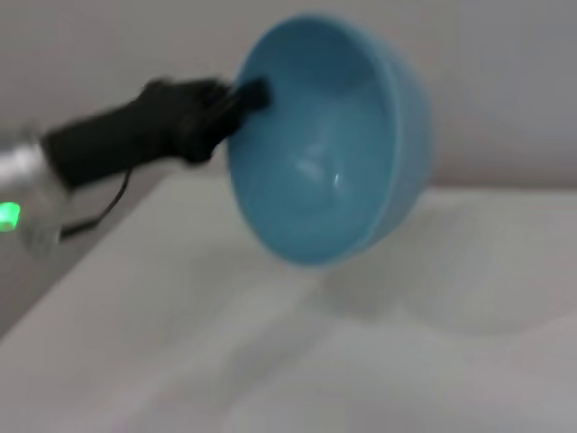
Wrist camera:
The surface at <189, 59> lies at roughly 65.8 centimeters from the camera.
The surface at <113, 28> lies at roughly 66.1 centimeters from the camera.
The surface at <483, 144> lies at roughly 54.8 centimeters from the camera.
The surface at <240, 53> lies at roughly 62.6 centimeters from the camera.
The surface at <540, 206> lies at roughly 48.4 centimeters from the camera.
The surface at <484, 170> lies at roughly 56.4 centimeters from the camera.
